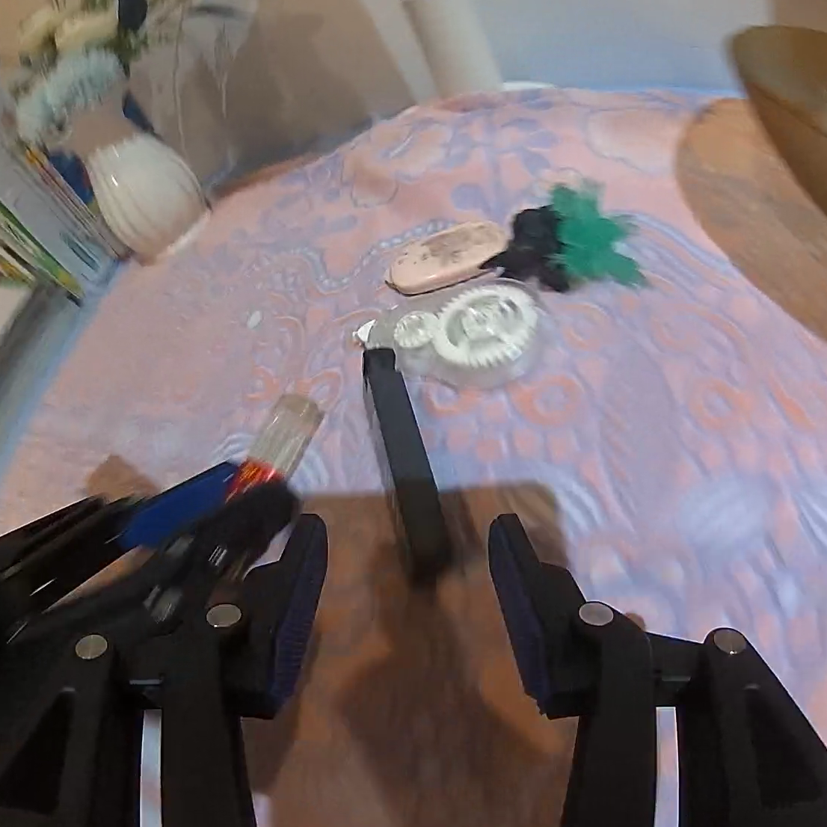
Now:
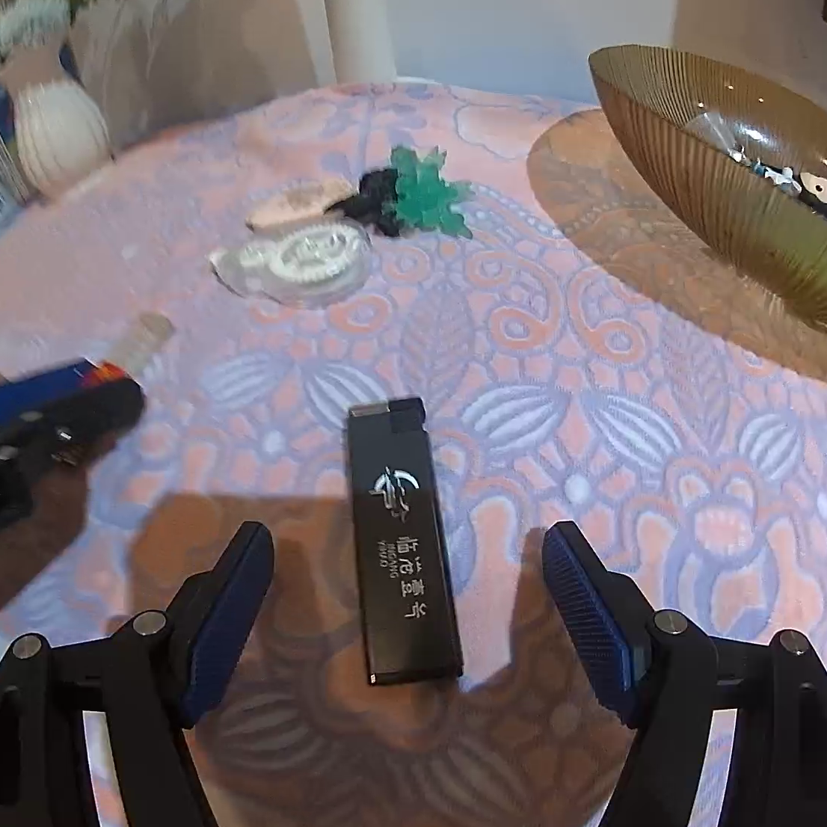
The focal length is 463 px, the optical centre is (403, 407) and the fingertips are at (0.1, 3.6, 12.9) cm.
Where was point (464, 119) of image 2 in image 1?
[596, 129]
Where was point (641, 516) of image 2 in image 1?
out of view
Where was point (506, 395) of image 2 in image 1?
[717, 490]
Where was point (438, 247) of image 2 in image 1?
[615, 301]
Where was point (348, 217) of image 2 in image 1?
[509, 273]
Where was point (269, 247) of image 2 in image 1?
[429, 321]
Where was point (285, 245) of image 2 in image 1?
[447, 317]
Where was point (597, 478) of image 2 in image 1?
[805, 577]
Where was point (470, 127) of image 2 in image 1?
[605, 139]
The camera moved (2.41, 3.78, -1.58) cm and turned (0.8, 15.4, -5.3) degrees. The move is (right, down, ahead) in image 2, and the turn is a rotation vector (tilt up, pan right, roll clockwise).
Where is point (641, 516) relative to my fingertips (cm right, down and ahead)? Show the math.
Same point in image 1: out of view, so can't triangulate
Depth ~ 12.0 cm
Right of the camera ~ 7.0 cm
Down from the camera ~ 3.2 cm
Offset = (right, down, depth) - fingertips = (7.0, 3.2, 12.0) - (0.1, 3.6, 12.9) = (6.9, -0.4, -0.9) cm
Would the fingertips close on that exact spot? no
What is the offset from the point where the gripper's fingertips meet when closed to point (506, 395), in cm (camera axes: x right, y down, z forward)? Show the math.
Same point in image 1: (717, 490)
Lens distortion: too large to triangulate
Depth ~ 14.9 cm
Right of the camera = (x - centre x) * depth / focal length = (506 - 403) * 14.9 / 463 = 3.3 cm
Down from the camera = (y - centre y) * depth / focal length = (395 - 407) * 14.9 / 463 = -0.4 cm
Offset = (right, down, depth) - fingertips = (3.3, -0.4, 14.9) - (0.1, 3.6, 12.9) = (3.2, -4.0, 2.0) cm
Would the fingertips close on that exact spot? no
